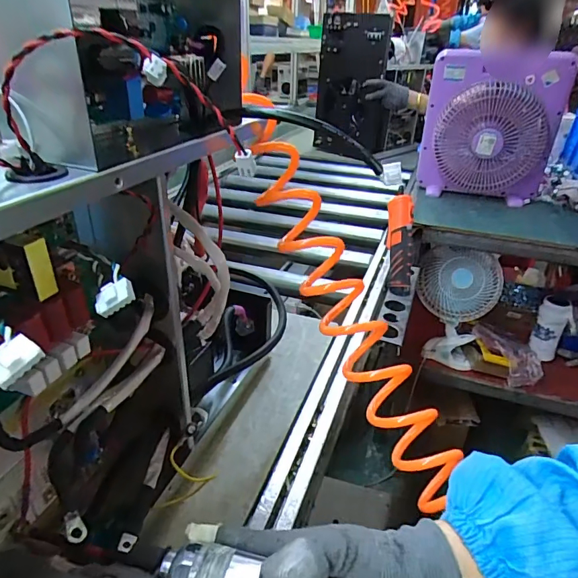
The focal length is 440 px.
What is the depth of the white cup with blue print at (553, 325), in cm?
121.3
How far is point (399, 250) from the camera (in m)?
0.83
